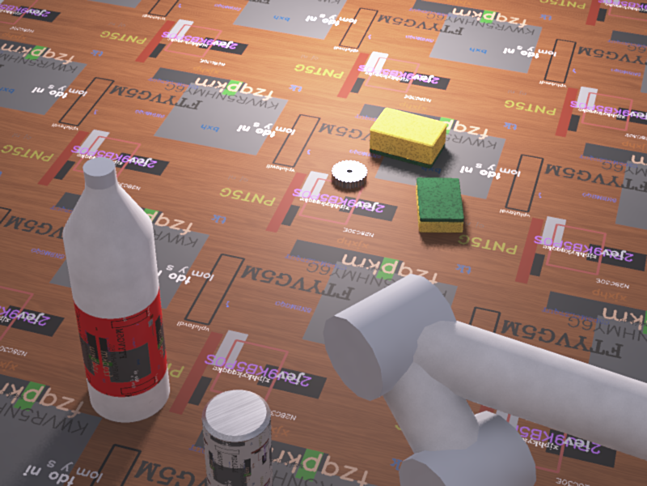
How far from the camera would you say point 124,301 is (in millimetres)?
1206

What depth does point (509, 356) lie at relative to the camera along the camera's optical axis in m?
1.052

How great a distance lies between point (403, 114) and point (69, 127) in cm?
47.5

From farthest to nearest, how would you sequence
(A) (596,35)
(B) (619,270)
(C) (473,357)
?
(A) (596,35), (B) (619,270), (C) (473,357)

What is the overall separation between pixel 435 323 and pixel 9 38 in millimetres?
1109

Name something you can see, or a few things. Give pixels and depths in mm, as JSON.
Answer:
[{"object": "sponge", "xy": [439, 205], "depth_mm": 1570}]

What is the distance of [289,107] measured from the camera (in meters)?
1.781

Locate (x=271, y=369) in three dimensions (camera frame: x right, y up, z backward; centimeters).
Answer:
(-5.9, -14.3, -137.9)

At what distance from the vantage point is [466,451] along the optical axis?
1.054 metres

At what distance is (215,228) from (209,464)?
447 millimetres

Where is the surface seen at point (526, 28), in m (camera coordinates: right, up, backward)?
(0.327, 0.343, -1.958)

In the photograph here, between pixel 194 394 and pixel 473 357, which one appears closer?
pixel 473 357

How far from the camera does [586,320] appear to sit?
1445 millimetres

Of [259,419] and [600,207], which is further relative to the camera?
[600,207]

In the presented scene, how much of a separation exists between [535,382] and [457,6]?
1.092 metres

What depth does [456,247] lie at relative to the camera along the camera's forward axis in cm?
154.4

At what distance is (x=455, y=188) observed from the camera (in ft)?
5.242

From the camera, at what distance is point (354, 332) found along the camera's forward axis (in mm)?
1050
